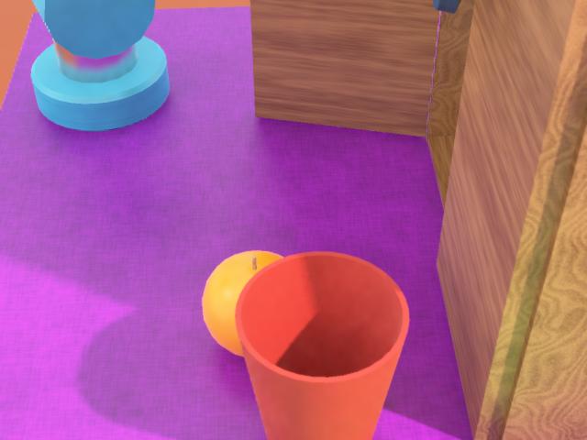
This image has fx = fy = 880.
How far does the point at (136, 61) lie from the point of view of this shot? -> 754 millimetres
Which is more close to camera, the point at (585, 114) or the point at (301, 56)? -> The point at (585, 114)
The cup at (321, 339) — depth? -> 516 millimetres
Kindly provide the distance between the point at (207, 69) and the cup at (321, 339). -> 375 millimetres
